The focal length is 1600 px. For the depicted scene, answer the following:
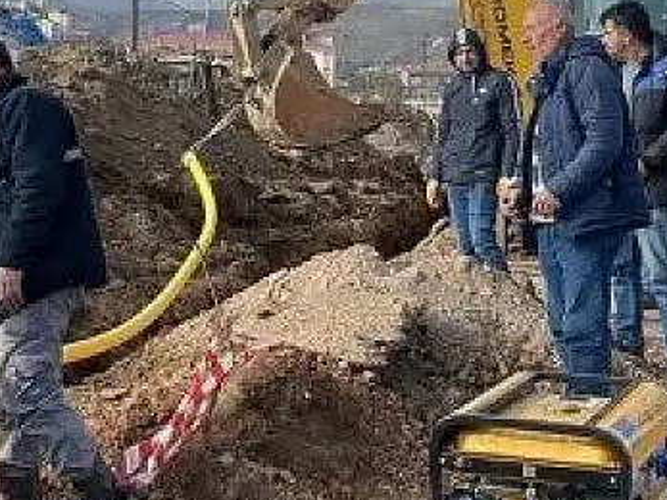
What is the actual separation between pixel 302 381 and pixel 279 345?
2.48ft

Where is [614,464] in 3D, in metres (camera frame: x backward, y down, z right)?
(-4.60, 0.59, 0.77)

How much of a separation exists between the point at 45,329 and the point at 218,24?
800 cm

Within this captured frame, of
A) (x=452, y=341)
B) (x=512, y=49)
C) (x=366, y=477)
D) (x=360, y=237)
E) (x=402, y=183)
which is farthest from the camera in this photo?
(x=402, y=183)

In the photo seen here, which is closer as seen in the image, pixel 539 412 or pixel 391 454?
pixel 539 412

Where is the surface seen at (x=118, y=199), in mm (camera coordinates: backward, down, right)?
(-16605, -530, -2255)

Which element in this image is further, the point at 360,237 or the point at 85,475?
the point at 360,237

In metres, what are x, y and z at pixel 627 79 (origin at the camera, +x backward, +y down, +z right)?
(-8.95, -0.95, 1.62)

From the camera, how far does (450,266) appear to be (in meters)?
8.72

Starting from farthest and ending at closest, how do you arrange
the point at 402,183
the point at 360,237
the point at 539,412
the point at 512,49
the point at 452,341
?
the point at 402,183
the point at 360,237
the point at 512,49
the point at 452,341
the point at 539,412

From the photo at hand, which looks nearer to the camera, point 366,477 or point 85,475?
point 85,475

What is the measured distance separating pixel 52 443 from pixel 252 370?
148 cm

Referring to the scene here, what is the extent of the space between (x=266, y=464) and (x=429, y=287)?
90.3 inches

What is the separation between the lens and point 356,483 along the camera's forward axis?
627 cm

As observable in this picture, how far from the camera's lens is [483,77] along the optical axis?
10058 mm

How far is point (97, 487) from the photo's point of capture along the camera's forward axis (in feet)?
17.5

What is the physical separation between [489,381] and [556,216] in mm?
1243

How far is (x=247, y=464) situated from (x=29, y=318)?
4.04 feet

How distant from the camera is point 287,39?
37.7ft

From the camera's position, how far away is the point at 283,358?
683 cm

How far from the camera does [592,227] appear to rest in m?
6.87

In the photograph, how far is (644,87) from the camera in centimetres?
875

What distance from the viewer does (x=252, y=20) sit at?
1139 cm
